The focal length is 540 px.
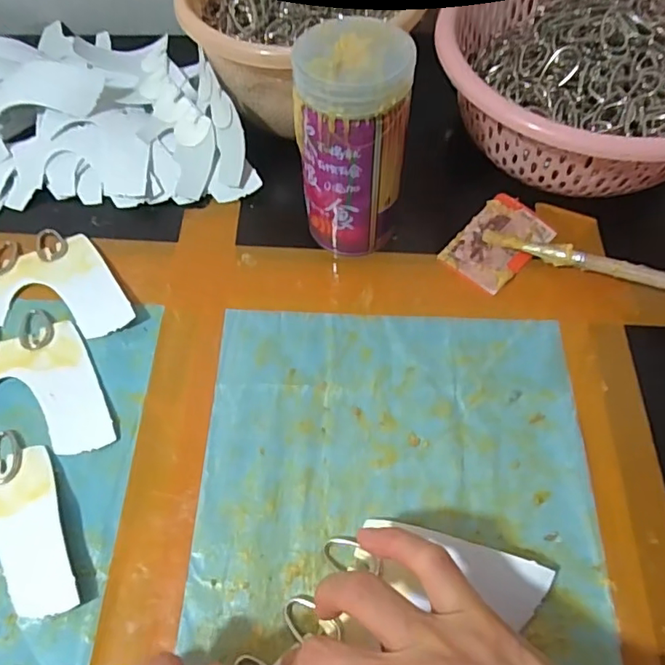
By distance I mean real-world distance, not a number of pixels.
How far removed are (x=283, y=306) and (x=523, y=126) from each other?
200 millimetres

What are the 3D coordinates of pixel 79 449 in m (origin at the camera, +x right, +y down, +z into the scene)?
(-0.152, 0.070, 0.320)

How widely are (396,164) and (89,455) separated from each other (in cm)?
25.7

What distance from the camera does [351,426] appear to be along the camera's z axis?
1.075 ft

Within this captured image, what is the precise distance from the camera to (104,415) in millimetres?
327

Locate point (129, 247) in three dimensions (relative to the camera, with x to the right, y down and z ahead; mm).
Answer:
(-150, -63, 395)

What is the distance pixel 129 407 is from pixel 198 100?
0.246 meters

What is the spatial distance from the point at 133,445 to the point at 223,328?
9.4 cm

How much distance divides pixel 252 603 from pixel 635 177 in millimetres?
356

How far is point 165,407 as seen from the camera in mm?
333

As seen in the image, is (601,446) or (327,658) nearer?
(327,658)

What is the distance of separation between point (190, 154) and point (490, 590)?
0.356 metres

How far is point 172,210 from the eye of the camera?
1.351 feet

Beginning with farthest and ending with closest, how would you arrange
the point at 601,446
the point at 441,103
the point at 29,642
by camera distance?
the point at 441,103 → the point at 601,446 → the point at 29,642

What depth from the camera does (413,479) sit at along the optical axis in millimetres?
311

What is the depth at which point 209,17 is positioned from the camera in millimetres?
405

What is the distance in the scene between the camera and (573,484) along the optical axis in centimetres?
30.4

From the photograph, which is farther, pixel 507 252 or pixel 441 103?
pixel 441 103

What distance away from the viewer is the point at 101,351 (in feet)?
1.150

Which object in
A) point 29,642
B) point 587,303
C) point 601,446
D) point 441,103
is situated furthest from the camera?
point 441,103

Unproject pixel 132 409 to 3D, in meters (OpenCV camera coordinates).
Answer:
(-0.124, 0.048, 0.331)

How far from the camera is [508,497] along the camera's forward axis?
30.6 centimetres
